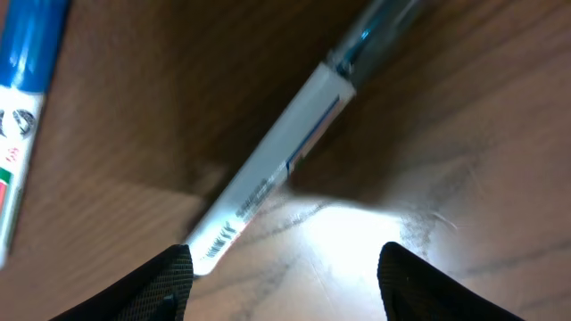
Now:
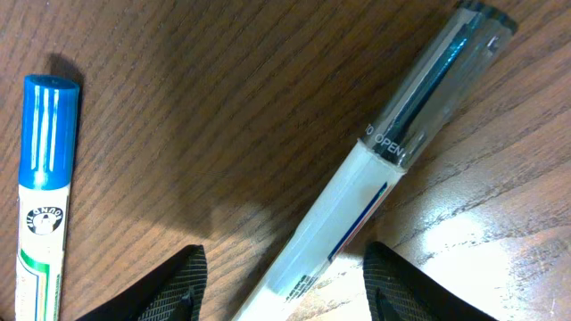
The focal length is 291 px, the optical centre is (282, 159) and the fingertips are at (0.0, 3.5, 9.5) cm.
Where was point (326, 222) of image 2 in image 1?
[288, 128]
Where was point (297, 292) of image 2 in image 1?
[256, 197]
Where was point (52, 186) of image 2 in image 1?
[28, 88]
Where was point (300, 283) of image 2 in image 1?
[259, 188]
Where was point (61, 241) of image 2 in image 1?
[27, 153]
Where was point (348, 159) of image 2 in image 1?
[312, 77]
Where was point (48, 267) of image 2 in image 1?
[10, 177]
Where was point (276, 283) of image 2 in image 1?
[235, 191]
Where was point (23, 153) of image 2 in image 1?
[5, 50]
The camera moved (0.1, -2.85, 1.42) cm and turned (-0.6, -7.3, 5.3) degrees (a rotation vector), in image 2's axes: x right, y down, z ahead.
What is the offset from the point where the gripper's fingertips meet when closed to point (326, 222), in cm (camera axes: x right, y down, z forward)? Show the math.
Same point in image 1: (288, 128)
Lens distortion: small
With the camera's turn undone = (288, 128) rotated by (0.6, 7.3, -5.3) degrees = (322, 122)
Disparity in y = 122 - 222 = -100 px
Pixels from centre = 122 - 159 = -37 px
Depth = (focal length · move down - pixels from centre · move ahead) / disparity = (291 · (-2.85) - (-37) · 1.42) / (-100) = (-829.35 - (-52.54)) / (-100) = -776.81 / (-100) = 7.8 cm
Right of the camera = (x - centre x) · depth / focal length = (326 - 282) · 7.8 / 291 = 1.2 cm
Down from the camera = (y - centre y) · depth / focal length = (222 - 159) · 7.8 / 291 = 1.7 cm
Offset = (right, down, depth) - fingertips = (1.2, 1.7, 7.8) - (0.0, 3.5, 9.5) = (1.2, -1.8, -1.7) cm
Between the fingers? no
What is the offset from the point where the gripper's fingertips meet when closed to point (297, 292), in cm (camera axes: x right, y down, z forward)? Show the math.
Same point in image 1: (256, 197)
Lens distortion: small
With the camera's turn undone = (256, 197) rotated by (0.6, 7.3, -5.3) degrees = (297, 194)
Disparity in y = 194 - 292 = -98 px
Pixels from centre = 194 - 159 = 35 px
Depth = (focal length · move down - pixels from centre · move ahead) / disparity = (291 · (-2.85) - 35 · 1.42) / (-98) = (-829.35 - 49.7) / (-98) = -879.05 / (-98) = 9.0 cm
Right of the camera = (x - centre x) · depth / focal length = (297 - 282) · 9.0 / 291 = 0.5 cm
Down from the camera = (y - centre y) · depth / focal length = (292 - 159) · 9.0 / 291 = 4.1 cm
Offset = (right, down, depth) - fingertips = (0.5, 4.1, 9.0) - (0.0, 3.5, 9.5) = (0.5, 0.6, -0.5) cm
Between the fingers? yes
